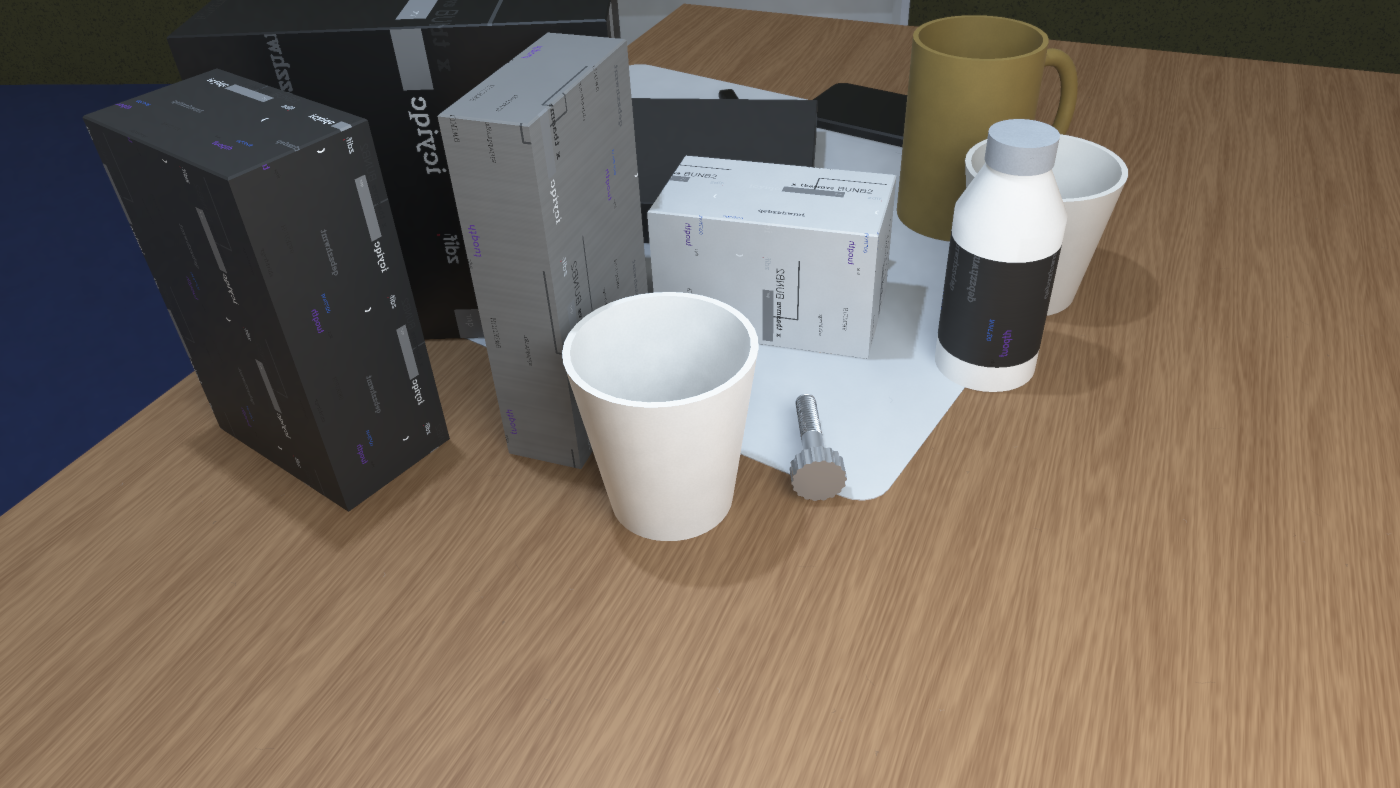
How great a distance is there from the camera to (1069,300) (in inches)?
21.40

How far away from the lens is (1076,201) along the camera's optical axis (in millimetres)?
486

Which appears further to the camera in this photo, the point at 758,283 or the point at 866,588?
the point at 758,283

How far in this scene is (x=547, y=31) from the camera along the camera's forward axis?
44.2 centimetres

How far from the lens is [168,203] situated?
0.386 metres

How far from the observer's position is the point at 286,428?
1.433 feet

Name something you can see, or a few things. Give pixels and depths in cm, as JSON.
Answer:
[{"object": "box", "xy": [279, 274], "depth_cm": 37.3}, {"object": "bolt", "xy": [815, 461], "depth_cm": 42.4}]

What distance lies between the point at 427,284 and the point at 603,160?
0.495ft

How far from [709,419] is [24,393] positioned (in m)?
2.008

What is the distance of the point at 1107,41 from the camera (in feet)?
9.315

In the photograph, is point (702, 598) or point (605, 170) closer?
point (702, 598)

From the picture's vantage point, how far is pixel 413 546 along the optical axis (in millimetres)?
427

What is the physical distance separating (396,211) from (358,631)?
8.38 inches

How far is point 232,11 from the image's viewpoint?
0.469 metres

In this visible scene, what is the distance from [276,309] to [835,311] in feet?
0.859

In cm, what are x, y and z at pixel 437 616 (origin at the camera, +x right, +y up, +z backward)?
(-10.4, -8.9, -39.7)

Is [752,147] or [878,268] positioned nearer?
[878,268]

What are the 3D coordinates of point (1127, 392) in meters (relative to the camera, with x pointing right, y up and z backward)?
(0.210, 0.001, -0.490)
